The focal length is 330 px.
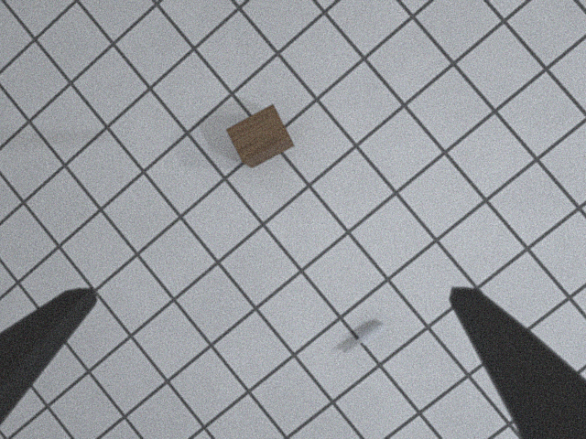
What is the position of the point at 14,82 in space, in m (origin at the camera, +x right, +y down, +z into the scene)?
(-0.250, -0.123, 0.308)

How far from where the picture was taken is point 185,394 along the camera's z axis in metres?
0.296

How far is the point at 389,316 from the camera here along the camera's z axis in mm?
276

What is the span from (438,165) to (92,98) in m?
0.306

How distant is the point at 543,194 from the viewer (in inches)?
10.28

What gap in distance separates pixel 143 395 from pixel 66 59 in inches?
12.07

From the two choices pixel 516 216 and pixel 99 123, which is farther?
pixel 99 123

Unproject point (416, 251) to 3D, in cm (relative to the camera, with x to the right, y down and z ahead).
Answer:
(10.3, 2.6, 27.3)

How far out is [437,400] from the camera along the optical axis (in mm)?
273

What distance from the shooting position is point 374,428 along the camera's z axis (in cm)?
27.9

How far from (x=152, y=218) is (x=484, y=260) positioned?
0.937 feet

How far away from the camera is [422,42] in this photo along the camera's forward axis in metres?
0.269

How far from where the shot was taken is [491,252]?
0.266m

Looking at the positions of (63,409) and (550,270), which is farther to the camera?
(63,409)

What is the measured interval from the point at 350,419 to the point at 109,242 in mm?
261

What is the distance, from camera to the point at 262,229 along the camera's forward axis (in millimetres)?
286
